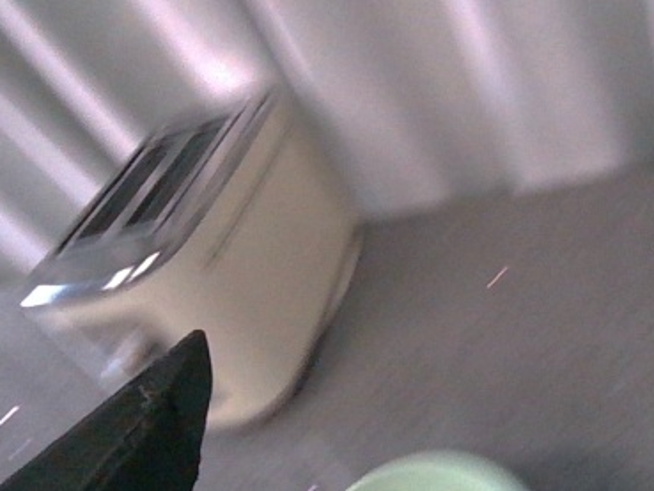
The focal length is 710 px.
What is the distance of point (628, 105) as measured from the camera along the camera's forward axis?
52.2 centimetres

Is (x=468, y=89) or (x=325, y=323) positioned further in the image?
(x=325, y=323)

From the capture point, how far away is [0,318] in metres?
0.938

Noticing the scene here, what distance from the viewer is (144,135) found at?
69.5 centimetres

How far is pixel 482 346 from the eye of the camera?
0.547 meters

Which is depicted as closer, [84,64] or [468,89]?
[468,89]

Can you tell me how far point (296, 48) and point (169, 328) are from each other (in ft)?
0.782

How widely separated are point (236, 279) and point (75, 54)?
0.898 feet

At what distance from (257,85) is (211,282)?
0.184 metres

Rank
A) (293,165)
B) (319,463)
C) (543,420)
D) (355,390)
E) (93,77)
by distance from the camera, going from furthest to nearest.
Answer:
(93,77), (293,165), (355,390), (319,463), (543,420)

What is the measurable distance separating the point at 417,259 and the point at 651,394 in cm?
26.7

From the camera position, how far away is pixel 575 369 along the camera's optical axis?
491 mm

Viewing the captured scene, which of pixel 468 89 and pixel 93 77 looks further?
pixel 93 77

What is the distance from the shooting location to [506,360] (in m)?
0.526

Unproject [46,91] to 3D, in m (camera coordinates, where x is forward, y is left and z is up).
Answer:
(0.704, 0.269, 0.150)

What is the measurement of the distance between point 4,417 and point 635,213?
2.102ft

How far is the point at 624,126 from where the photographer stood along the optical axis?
533 mm

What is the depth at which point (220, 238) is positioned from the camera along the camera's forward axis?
1.772ft

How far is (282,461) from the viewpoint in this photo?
54.3cm

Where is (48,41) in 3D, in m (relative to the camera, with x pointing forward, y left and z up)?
(0.655, 0.250, 0.185)

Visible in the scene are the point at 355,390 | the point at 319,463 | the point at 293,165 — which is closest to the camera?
the point at 319,463

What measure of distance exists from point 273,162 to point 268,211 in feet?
0.142

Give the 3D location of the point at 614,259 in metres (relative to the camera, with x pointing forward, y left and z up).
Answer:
(0.555, -0.234, -0.012)
